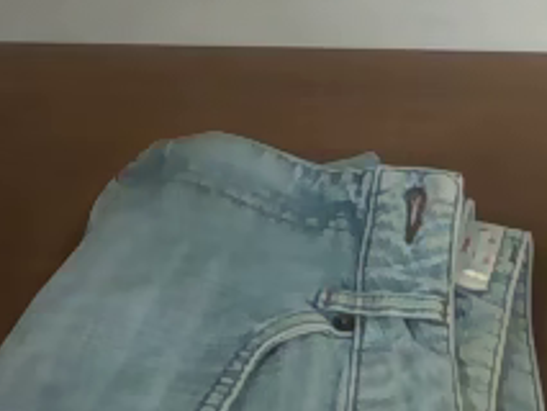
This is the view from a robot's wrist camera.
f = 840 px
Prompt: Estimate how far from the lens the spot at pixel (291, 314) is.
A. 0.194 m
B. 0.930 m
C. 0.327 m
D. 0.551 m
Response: C

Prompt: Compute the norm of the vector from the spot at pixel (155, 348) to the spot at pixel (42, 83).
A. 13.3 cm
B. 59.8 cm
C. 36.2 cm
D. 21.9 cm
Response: C

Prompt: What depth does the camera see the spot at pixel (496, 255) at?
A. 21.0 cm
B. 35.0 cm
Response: B

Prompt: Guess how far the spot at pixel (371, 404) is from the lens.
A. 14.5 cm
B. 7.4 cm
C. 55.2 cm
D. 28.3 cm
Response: D

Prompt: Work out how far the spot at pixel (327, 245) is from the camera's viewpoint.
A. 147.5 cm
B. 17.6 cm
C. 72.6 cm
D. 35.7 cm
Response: D

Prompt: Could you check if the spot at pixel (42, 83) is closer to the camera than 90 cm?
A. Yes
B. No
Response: A

